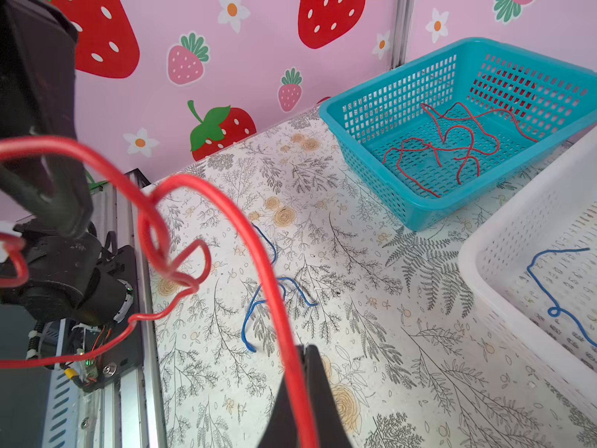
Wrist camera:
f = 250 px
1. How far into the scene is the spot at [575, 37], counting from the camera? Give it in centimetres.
around 37.3 cm
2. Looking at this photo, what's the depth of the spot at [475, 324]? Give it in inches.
around 11.3 in
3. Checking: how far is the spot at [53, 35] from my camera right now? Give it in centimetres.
around 9.9 cm
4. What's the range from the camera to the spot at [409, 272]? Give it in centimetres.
around 33.6 cm
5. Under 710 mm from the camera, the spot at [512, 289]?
yes
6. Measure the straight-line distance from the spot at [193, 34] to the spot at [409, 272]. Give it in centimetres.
around 53.7 cm
